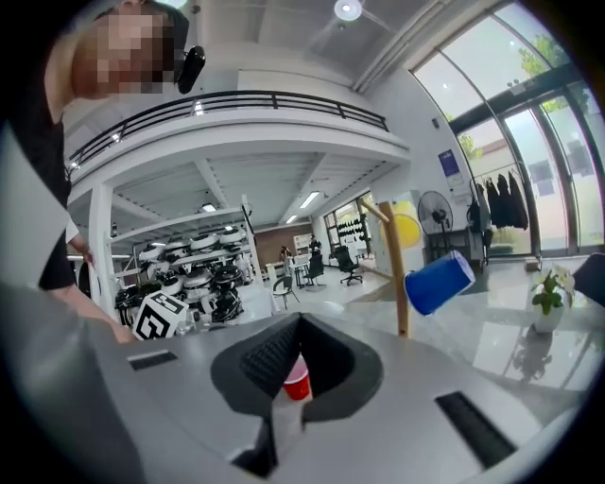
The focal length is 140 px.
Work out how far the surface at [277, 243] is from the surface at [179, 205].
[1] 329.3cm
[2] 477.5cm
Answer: 1
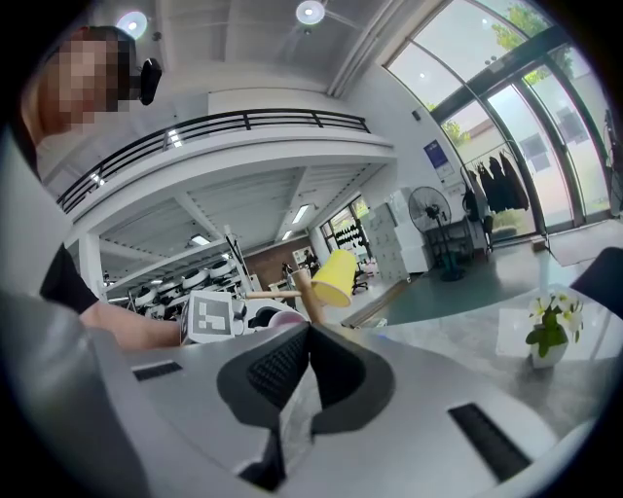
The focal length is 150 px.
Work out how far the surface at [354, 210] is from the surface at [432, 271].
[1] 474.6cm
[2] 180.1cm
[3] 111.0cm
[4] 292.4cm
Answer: 4
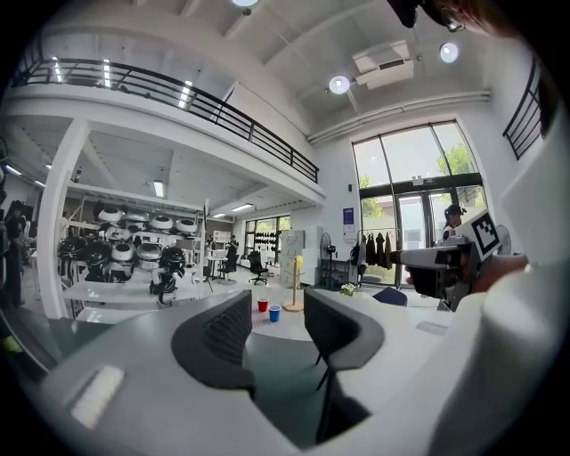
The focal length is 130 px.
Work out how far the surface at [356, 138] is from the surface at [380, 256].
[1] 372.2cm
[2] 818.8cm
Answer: 1
